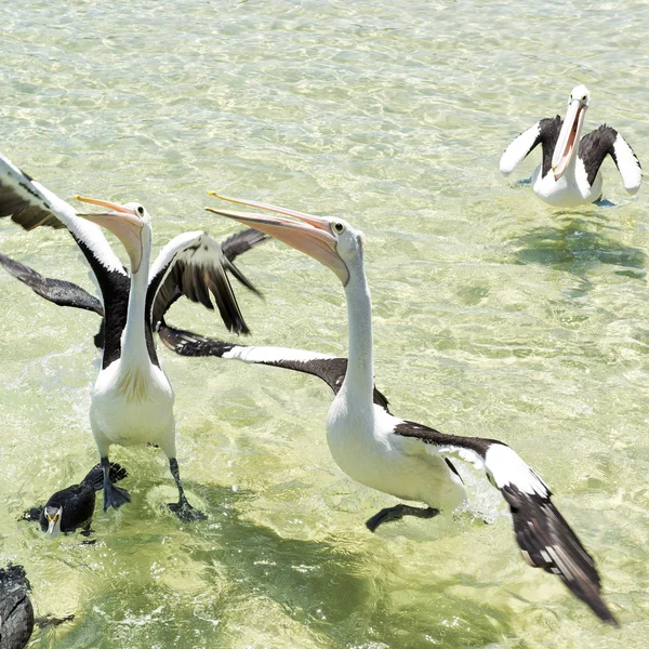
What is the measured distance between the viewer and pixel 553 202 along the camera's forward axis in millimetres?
7840

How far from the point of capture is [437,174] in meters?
8.47

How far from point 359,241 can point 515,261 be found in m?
3.46

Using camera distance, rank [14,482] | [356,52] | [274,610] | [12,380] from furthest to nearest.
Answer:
[356,52] → [12,380] → [14,482] → [274,610]

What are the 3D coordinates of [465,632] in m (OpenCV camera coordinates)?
(0.62, 1.35, 4.09)

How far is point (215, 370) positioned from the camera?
6.16 meters

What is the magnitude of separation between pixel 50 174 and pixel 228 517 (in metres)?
4.49

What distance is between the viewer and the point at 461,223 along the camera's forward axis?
7.82 meters

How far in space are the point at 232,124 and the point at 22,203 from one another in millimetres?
4535

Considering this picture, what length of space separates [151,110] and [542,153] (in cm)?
391

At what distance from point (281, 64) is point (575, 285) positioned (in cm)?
489

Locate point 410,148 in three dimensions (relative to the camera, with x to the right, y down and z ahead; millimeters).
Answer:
(822, -1679, 8906)

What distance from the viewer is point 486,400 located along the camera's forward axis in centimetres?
571

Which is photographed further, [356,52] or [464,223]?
[356,52]

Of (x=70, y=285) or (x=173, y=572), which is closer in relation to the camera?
(x=173, y=572)

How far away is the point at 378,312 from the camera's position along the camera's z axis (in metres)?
6.61

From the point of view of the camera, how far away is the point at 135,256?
4.61m

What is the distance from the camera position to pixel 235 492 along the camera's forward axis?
5074 millimetres

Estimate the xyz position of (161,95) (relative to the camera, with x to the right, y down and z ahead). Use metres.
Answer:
(-1.71, -2.40, 9.77)

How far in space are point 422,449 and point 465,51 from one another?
768 centimetres

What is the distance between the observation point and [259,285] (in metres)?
6.88

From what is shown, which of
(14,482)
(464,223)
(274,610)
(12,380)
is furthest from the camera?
(464,223)

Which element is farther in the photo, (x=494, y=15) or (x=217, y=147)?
(x=494, y=15)
